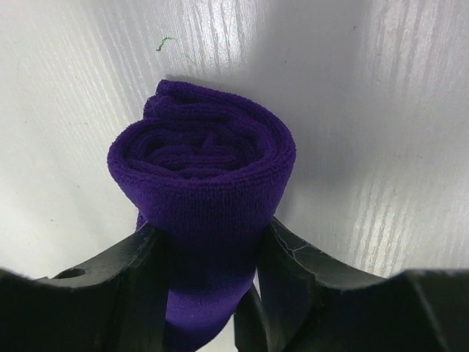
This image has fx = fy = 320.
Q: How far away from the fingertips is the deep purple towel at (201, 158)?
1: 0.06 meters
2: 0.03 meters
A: 2
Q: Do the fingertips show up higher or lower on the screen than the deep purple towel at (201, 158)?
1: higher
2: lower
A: 2
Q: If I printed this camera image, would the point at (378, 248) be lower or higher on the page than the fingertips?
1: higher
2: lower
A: 2
